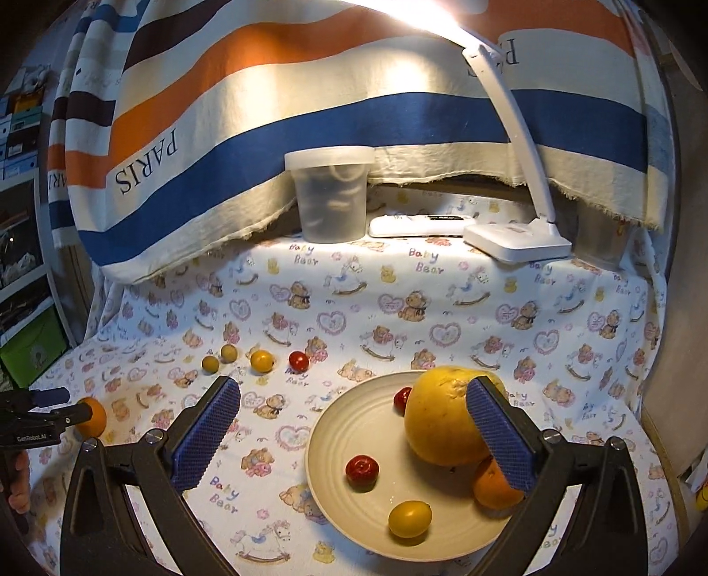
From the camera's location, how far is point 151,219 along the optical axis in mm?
278

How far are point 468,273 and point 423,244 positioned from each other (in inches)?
2.20

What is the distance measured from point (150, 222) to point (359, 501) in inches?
15.57

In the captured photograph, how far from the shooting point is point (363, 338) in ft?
1.039

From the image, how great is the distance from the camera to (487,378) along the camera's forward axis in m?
0.102

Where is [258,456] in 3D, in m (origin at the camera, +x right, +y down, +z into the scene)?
(-0.087, 0.142, 0.205)

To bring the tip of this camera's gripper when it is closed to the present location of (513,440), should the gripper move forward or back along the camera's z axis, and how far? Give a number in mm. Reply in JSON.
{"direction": "back", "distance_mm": 63}

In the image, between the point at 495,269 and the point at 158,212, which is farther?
the point at 158,212

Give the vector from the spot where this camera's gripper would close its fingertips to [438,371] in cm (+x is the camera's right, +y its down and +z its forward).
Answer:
(6.3, 1.8, 6.5)

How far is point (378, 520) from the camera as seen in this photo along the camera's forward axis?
0.492 feet

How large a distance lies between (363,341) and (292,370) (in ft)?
0.311

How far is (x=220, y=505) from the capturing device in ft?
0.500

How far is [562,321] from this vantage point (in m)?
0.250

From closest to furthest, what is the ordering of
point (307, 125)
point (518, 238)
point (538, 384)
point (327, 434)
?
point (327, 434)
point (518, 238)
point (538, 384)
point (307, 125)

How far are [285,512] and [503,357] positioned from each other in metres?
0.279

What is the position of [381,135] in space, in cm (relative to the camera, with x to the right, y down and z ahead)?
(3.2, -19.2, 27.7)

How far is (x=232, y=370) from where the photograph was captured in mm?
315

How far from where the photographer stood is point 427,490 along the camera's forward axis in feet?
0.560

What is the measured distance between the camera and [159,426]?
21.7 cm

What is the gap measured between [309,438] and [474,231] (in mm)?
259

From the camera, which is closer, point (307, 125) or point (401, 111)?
point (401, 111)

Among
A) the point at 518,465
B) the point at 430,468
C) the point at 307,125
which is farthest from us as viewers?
the point at 307,125

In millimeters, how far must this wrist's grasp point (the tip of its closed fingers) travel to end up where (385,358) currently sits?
194

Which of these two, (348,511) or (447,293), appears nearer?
(348,511)

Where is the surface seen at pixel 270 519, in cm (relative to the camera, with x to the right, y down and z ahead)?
(-6.4, 16.8, 15.0)

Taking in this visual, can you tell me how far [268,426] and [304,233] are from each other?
0.713 feet

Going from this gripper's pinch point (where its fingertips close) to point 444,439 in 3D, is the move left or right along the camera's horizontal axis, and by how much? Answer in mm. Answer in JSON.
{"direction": "right", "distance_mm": 59}
